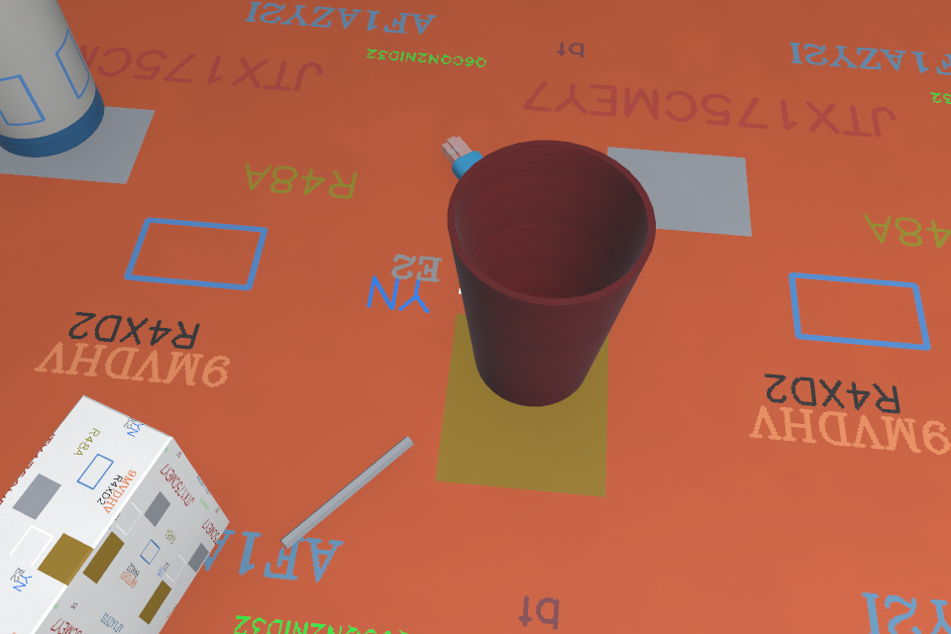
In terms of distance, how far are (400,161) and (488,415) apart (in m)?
0.162

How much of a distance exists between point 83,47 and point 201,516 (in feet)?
1.087

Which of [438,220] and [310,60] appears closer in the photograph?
[438,220]

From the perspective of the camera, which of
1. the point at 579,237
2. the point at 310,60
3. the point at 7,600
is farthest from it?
the point at 310,60

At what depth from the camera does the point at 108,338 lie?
43.2 cm

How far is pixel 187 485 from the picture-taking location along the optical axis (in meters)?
0.333

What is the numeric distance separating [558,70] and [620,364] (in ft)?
0.662

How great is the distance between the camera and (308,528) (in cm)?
38.0

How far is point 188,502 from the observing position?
1.113 ft

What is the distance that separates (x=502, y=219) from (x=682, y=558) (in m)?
0.164

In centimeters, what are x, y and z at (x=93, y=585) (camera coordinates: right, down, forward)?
(-12.7, 9.0, 29.6)

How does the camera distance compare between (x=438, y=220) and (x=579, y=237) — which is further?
(x=438, y=220)

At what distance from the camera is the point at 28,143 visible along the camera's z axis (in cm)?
48.2

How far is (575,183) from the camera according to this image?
0.372m

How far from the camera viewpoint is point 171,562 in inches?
13.59

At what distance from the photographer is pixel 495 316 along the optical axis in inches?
13.46

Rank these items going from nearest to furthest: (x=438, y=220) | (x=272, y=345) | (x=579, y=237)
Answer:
(x=579, y=237)
(x=272, y=345)
(x=438, y=220)

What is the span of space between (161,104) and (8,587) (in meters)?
0.316

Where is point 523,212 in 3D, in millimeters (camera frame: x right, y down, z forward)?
(21, -46, 388)

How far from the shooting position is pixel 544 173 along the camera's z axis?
0.371 m

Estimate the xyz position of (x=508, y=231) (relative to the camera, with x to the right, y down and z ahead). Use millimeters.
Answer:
(15, -38, 394)

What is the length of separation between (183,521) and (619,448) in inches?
7.48
